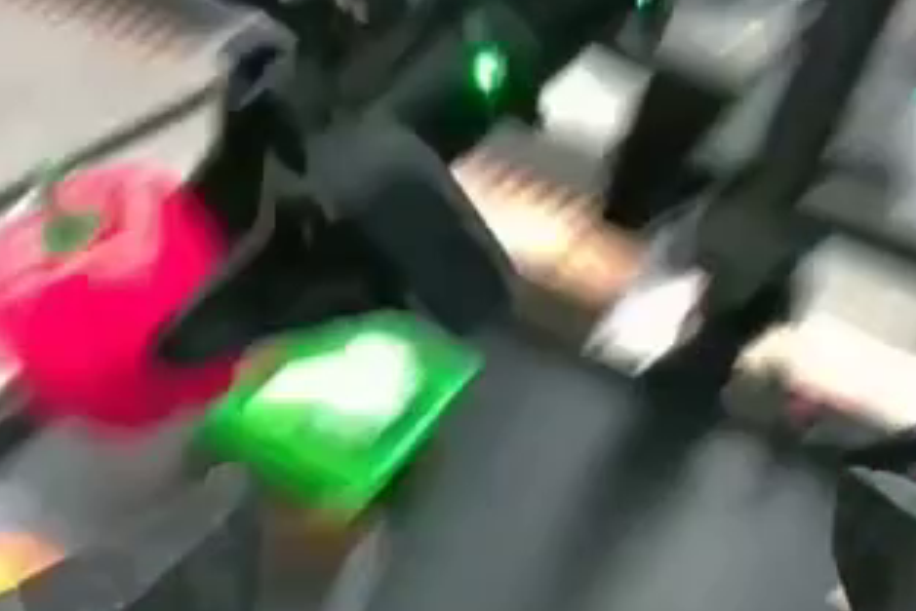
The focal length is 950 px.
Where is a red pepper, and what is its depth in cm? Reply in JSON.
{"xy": [95, 264], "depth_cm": 27.3}
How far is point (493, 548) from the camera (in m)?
0.58
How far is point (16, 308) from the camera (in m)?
0.27
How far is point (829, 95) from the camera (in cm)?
56.0
